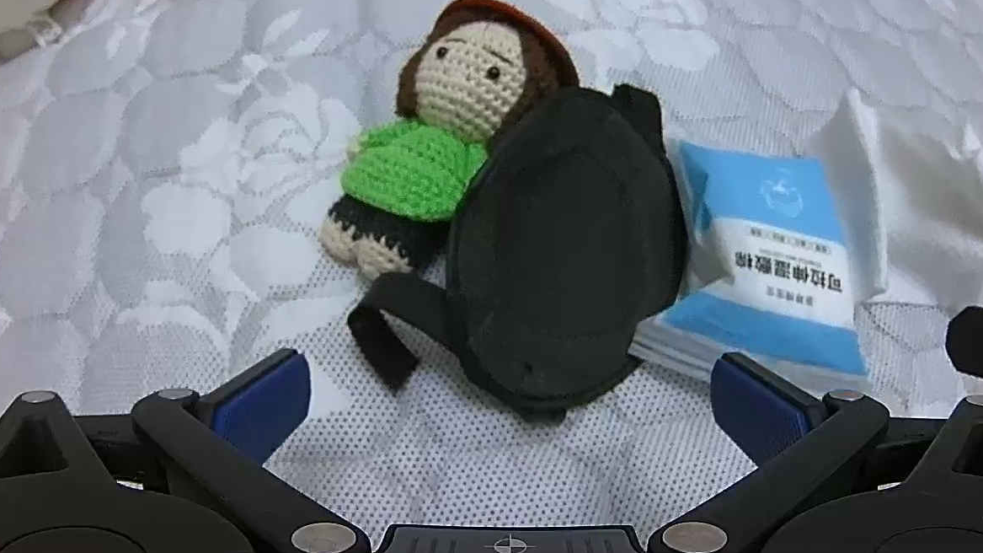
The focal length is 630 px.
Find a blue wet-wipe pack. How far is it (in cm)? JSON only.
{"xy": [769, 255], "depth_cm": 21.4}
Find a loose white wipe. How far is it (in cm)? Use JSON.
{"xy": [921, 195], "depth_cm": 24.8}
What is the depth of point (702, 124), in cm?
31.0
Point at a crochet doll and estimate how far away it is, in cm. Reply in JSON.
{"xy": [449, 120], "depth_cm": 24.9}
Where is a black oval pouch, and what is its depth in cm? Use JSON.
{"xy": [563, 246], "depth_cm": 22.9}
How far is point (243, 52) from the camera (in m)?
0.322
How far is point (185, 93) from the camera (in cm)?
30.3
